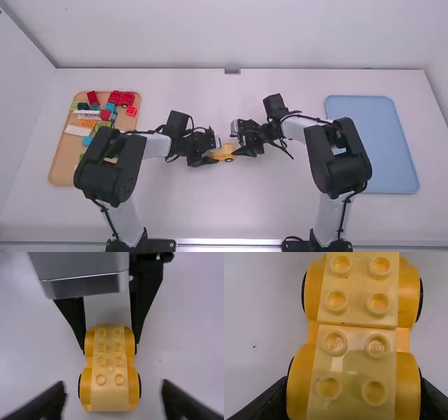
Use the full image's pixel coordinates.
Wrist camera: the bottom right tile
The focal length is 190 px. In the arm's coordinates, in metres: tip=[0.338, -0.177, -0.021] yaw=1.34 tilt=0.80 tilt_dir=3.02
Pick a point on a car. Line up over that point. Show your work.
Car: pixel (357, 311)
Spot straight below the gripper: (350, 388)
Offset right in the picture ≈ 0.006 m
Offset up in the picture ≈ 0.028 m
Picture right, in the arm's axes = (cos(yaw), sin(yaw)) = (cos(1.34), sin(1.34)) = (0.229, 0.973)
Picture up, in the arm's axes = (-sin(yaw), cos(yaw)) = (-0.973, 0.229)
Move = offset right × picture right + offset up × picture up = 0.006 × (0.229, 0.973) + 0.028 × (-0.973, 0.229) = (-0.026, 0.012) m
Goal = tip + move = (0.338, -0.177) + (-0.026, 0.012) = (0.312, -0.165) m
Length of the move = √((-0.026)² + 0.012²) = 0.029 m
Lined up to begin with (within 0.02 m)? 0.029 ≥ 0.02, so no
